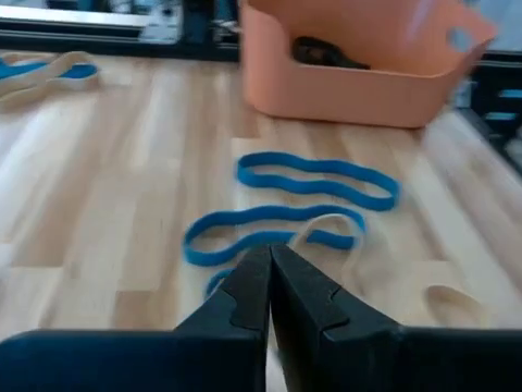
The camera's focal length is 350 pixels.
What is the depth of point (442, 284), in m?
0.262
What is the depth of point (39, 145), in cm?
35.9
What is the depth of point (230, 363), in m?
0.035
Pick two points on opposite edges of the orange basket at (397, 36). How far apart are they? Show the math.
Real size ~ 24.0 cm
Opposite edges: (243, 63), (473, 63)
Apparent size = 473 - 243 = 230 px
